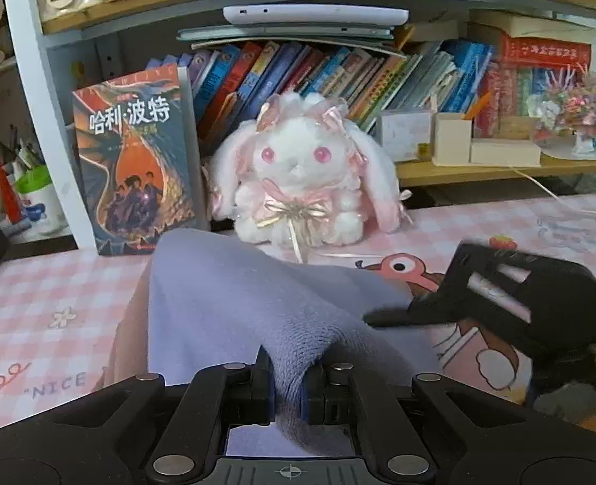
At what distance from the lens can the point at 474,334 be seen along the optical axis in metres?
0.338

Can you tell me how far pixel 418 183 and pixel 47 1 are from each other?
0.563 metres

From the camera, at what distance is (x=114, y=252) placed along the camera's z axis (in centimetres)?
50.3

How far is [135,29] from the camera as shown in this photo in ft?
2.040

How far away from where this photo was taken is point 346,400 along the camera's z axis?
0.307 feet

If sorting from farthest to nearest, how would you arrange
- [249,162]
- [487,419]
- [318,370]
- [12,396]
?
[249,162] > [12,396] > [318,370] > [487,419]

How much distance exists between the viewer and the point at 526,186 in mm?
591

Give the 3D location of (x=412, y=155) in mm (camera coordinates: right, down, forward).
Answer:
(172, -129, 573)

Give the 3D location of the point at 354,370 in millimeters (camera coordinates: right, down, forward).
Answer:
(15, 34, 101)

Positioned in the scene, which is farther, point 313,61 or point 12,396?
point 313,61

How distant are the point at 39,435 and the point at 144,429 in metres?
0.023

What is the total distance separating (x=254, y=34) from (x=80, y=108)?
0.244 meters

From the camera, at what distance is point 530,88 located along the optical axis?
533 millimetres

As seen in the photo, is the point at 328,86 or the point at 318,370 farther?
the point at 328,86

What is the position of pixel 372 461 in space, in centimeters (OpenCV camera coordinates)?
(1.3, 3.7, 6.1)

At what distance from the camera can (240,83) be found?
0.528 meters

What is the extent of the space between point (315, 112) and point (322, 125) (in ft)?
0.055

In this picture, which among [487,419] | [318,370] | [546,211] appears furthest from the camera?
[546,211]

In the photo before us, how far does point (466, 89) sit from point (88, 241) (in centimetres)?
60.4

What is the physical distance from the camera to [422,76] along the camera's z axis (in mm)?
536

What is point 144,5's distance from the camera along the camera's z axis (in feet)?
1.291

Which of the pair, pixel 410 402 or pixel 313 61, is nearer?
pixel 410 402

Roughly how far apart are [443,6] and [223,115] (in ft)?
1.378
